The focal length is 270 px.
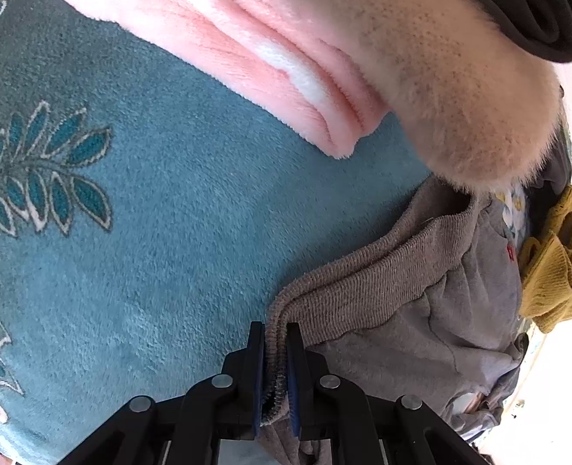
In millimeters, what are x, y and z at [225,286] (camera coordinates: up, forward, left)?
(-24, 114, 27)

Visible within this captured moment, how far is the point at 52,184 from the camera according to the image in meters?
0.087

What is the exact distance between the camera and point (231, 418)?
0.185 ft

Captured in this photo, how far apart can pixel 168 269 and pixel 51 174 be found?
0.077m

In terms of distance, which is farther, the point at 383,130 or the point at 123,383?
the point at 383,130

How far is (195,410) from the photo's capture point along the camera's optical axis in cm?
5.3

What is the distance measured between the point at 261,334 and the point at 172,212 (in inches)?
2.46

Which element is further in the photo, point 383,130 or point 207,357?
point 383,130

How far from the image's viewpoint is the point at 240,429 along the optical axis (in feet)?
0.182

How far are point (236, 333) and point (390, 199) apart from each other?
0.106 meters

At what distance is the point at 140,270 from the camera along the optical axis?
101 mm

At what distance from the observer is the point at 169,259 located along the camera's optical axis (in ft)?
0.346

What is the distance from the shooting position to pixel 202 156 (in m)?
0.110

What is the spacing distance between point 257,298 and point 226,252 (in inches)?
1.00

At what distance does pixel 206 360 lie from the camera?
110 mm

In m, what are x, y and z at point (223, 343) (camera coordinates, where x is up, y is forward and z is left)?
(-0.051, 0.112, 0.029)

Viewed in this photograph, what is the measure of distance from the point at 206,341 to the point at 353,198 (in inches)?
3.98

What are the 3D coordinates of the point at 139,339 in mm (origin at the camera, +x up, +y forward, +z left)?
(-48, 100, 66)

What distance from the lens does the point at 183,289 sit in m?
0.107

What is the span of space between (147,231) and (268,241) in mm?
54
